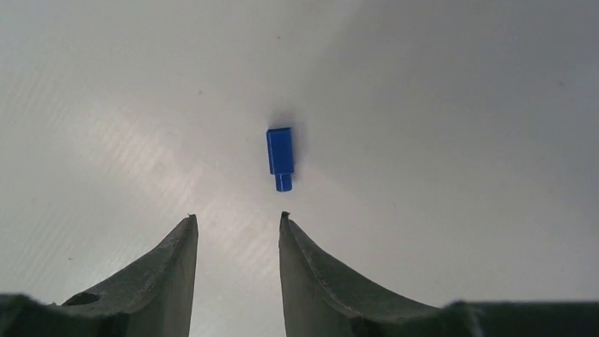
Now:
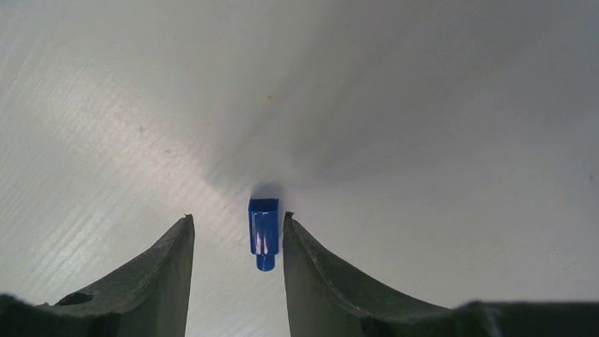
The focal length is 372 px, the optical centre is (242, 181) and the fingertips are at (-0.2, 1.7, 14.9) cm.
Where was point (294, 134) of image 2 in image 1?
[301, 65]
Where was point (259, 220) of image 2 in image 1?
[275, 140]
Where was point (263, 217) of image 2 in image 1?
[279, 136]
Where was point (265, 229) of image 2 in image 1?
[281, 149]
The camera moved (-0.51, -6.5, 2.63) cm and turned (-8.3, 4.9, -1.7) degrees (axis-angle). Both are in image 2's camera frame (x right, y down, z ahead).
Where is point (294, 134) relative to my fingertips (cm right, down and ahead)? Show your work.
Same point in image 1: (301, 65)
Lens distortion: small
Corrected for the turn = (301, 65) rotated by (8.3, -4.9, 1.7) degrees = (276, 6)
Shift in y = 6 - 134 = -128 px
Pixels from centre = 6 - 181 = -175 px
Depth = (focal length * move down - pixels from centre * move ahead) / shift = (372 * (-6.5) - (-175) * 2.63) / (-128) = (-2418 - (-460.25)) / (-128) = -1957.75 / (-128) = 15.3 cm
Right of the camera = (x - centre x) * depth / focal length = (294 - 242) * 15.3 / 372 = 2.1 cm
Down from the camera = (y - centre y) * depth / focal length = (134 - 181) * 15.3 / 372 = -1.9 cm
Offset = (right, down, depth) - fingertips = (2.1, -1.9, 15.3) - (-0.2, 1.7, 14.9) = (2.3, -3.6, 0.4) cm
Would the fingertips close on that exact spot? no
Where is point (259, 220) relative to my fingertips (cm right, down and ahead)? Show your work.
Same point in image 1: (275, 140)
Lens distortion: small
Corrected for the turn = (275, 140) rotated by (8.3, -4.9, 1.7) degrees = (246, 85)
Shift in y = 85 - 220 = -135 px
Pixels from centre = 85 - 181 = -96 px
Depth = (focal length * move down - pixels from centre * move ahead) / shift = (372 * (-6.5) - (-96) * 2.63) / (-135) = (-2418 - (-252.48)) / (-135) = -2165.52 / (-135) = 16.0 cm
Right of the camera = (x - centre x) * depth / focal length = (259 - 242) * 16.0 / 372 = 0.7 cm
Down from the camera = (y - centre y) * depth / focal length = (220 - 181) * 16.0 / 372 = 1.7 cm
Offset = (right, down, depth) - fingertips = (0.7, 1.7, 16.0) - (-0.2, 1.7, 14.9) = (0.9, 0.0, 1.1) cm
Would the fingertips close on that exact spot? maybe
